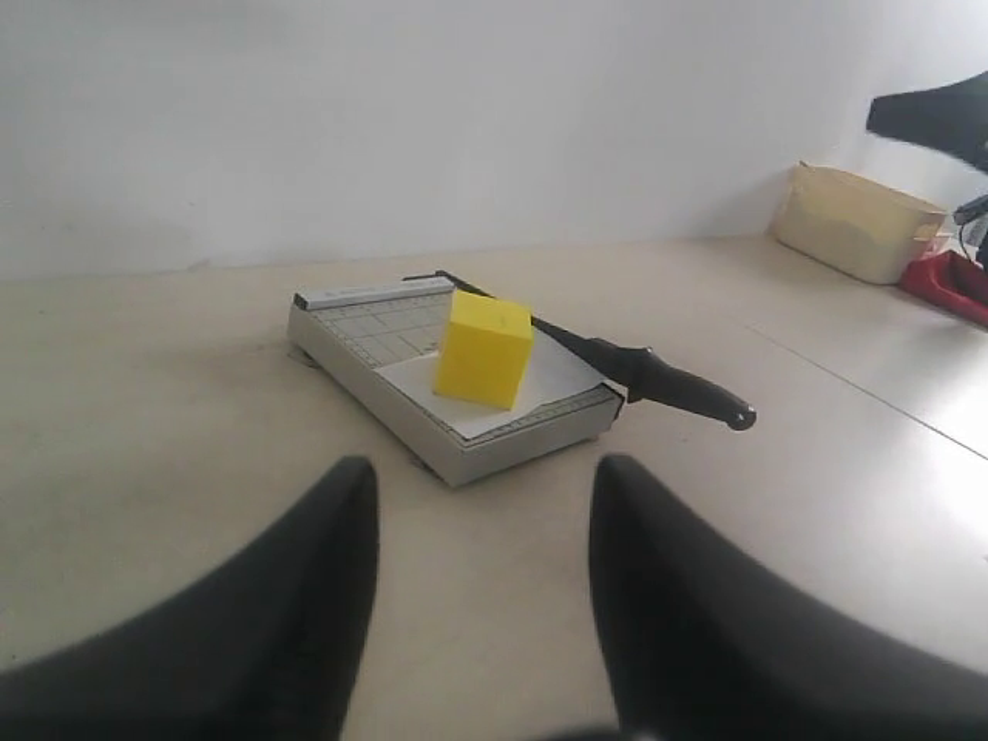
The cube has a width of 0.06 meters.
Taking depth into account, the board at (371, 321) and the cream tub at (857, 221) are 1.02 meters apart.
